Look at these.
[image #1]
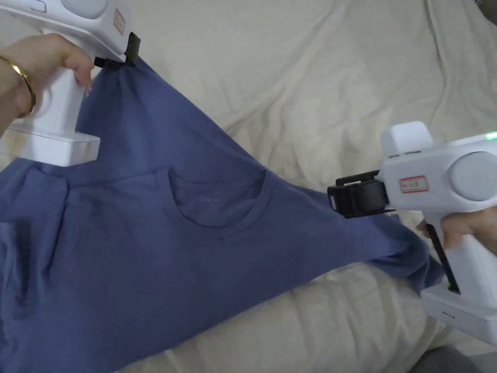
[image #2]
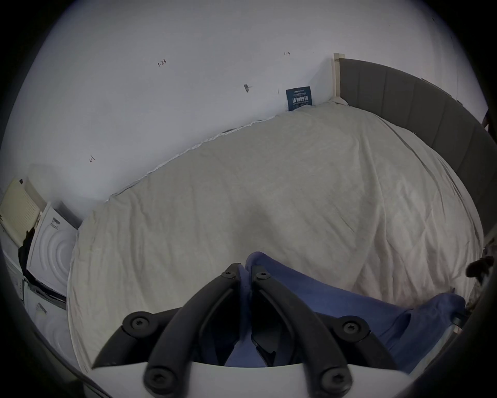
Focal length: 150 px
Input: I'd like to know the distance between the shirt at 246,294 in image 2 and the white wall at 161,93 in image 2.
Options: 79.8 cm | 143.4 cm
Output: 79.8 cm
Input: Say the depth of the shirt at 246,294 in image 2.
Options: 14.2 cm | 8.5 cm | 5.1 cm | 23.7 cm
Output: 8.5 cm
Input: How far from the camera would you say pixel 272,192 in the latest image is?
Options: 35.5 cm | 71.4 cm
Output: 35.5 cm
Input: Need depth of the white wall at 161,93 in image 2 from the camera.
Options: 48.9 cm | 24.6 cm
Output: 48.9 cm
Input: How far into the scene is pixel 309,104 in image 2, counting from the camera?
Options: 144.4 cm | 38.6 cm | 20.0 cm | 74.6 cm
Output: 74.6 cm
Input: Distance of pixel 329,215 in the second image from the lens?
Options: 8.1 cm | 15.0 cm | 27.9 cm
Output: 27.9 cm
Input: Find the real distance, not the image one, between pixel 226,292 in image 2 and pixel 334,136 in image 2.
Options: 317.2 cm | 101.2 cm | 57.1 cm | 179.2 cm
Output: 57.1 cm
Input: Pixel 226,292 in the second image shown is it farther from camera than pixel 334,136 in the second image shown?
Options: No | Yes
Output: No
